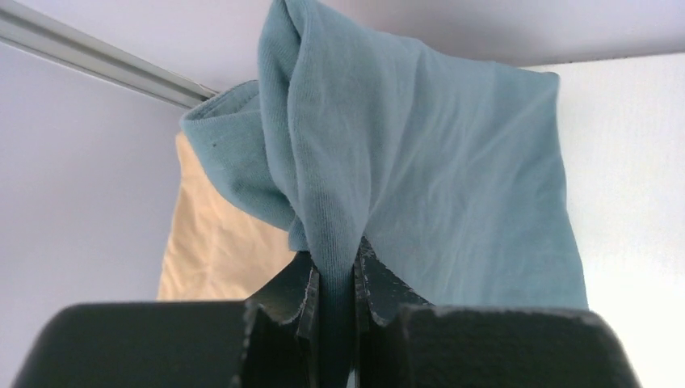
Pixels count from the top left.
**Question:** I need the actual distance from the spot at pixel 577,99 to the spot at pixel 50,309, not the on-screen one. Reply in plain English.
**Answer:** 21.3 inches

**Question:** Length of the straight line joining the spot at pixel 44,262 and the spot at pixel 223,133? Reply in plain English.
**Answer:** Around 14.4 inches.

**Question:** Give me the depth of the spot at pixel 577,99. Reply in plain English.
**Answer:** Looks like 11.2 inches.

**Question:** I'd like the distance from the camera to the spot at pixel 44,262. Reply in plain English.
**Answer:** Its depth is about 14.4 inches.

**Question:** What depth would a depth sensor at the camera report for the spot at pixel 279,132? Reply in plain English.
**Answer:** It's 4.6 inches away.

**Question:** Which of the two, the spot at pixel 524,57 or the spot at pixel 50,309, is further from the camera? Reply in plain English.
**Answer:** The spot at pixel 50,309 is further away.

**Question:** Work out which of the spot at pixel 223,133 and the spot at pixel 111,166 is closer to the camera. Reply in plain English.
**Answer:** The spot at pixel 223,133 is nearer the lens.

